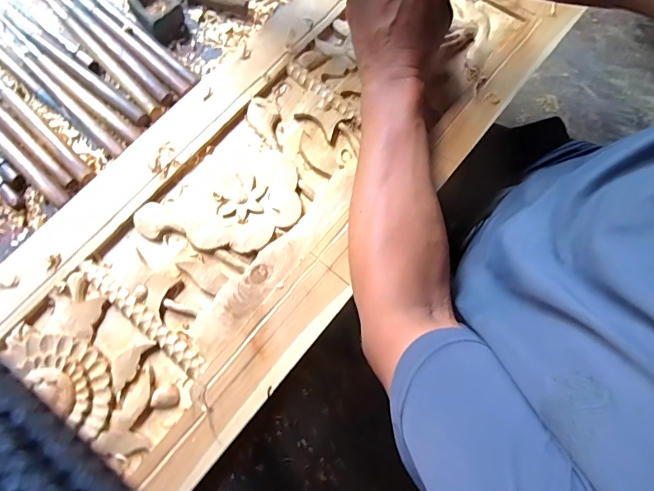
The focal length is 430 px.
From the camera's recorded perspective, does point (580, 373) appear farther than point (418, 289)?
No

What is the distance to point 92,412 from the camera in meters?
0.344

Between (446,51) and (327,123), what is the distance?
0.165 meters

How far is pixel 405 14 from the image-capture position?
38.7cm

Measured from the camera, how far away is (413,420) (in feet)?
0.833

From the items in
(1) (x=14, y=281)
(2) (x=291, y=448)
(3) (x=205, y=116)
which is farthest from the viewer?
(2) (x=291, y=448)

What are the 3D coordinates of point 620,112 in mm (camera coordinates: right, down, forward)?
(753, -340, 1136)

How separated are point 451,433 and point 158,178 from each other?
1.076ft

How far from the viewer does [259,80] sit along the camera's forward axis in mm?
439

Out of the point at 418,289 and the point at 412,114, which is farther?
the point at 412,114

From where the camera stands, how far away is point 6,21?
0.481 m

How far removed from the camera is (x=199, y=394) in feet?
1.163

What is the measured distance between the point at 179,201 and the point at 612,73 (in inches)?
48.78

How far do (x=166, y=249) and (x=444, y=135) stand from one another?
0.975ft

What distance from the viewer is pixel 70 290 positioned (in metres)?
0.367

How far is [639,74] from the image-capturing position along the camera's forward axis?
1.161 metres

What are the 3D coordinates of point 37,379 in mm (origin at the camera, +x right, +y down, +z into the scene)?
(-243, 112, 345)

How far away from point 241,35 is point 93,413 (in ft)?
1.428

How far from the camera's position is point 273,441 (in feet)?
2.710

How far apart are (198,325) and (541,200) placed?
12.50 inches

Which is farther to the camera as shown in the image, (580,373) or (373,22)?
(373,22)

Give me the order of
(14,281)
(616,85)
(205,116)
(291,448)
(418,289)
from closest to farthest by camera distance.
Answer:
(418,289) → (14,281) → (205,116) → (291,448) → (616,85)

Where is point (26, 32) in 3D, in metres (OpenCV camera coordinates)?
(-0.344, -0.244, 0.480)
